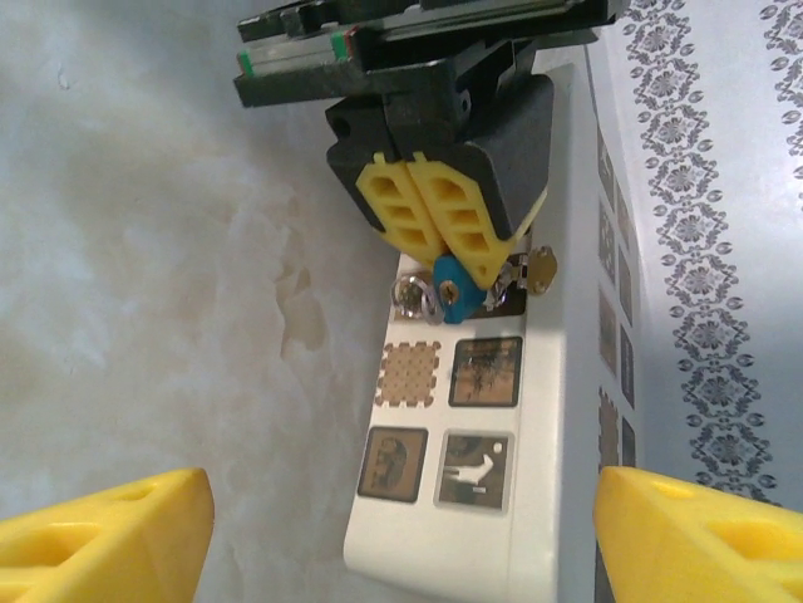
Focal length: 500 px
### How much farther forward along the gripper's pointing direction is the blue-headed silver key at (454, 292) than the fingertips?
Estimated 85 mm.

### What translation, sideways and vertical only, points the jaws at the blue-headed silver key at (454, 292)?
Shift it 18 mm to the right and 3 mm up.

